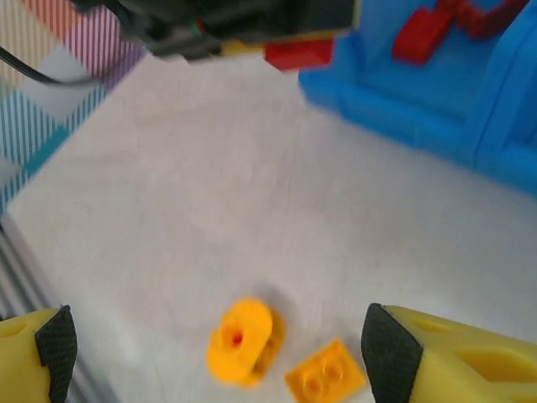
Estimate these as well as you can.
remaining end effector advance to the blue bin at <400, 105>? 23.0 centimeters
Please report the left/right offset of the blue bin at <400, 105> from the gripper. 13.9 centimeters to the right
